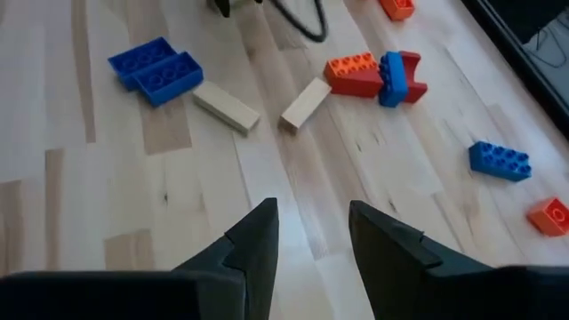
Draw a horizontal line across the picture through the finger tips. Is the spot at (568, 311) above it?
no
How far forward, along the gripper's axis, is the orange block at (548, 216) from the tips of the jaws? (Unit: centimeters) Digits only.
17.8
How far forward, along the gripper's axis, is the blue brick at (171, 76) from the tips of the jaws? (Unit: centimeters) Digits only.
23.4
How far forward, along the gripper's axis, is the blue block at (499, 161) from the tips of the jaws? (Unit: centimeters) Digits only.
21.9
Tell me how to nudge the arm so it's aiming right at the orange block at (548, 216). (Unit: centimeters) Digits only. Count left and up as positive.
(-27.3, -11.3)
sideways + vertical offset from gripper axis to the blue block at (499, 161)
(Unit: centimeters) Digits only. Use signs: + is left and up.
(-23.5, -6.4)
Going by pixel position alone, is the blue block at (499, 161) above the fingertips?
yes
